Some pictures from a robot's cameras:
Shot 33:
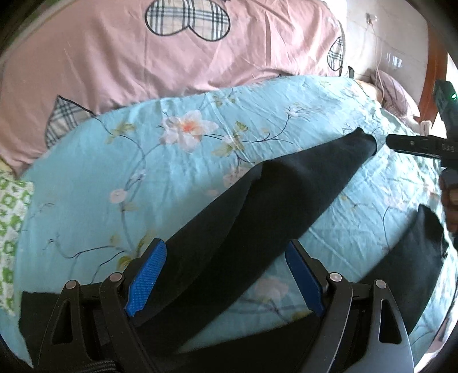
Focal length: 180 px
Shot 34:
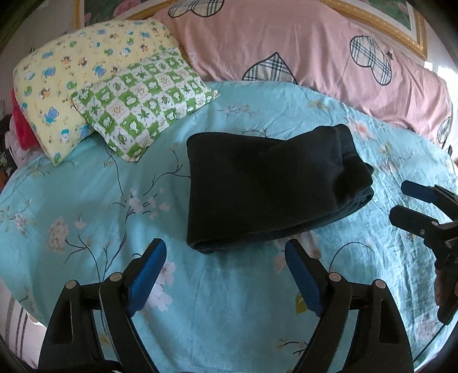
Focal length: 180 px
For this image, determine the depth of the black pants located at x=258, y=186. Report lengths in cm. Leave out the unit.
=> 17.0
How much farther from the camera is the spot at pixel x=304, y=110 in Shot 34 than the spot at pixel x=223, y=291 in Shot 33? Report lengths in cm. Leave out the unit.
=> 26.4
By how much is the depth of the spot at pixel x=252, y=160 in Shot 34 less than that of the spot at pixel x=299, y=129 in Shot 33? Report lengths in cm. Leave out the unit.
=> 9.1
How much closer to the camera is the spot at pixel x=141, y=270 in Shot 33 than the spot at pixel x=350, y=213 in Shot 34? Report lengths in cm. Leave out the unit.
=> 12.5
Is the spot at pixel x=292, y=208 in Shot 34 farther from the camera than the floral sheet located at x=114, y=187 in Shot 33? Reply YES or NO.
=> NO
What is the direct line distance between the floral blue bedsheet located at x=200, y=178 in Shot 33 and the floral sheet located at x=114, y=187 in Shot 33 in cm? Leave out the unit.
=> 14.4
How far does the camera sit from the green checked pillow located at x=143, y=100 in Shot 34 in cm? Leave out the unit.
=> 32.5
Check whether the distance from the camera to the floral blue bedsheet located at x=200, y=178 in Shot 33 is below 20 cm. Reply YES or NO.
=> NO
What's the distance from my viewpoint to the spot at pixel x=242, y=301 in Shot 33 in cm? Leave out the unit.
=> 15.2
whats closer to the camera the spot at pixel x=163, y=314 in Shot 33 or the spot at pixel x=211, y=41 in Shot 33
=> spot at pixel x=163, y=314 in Shot 33
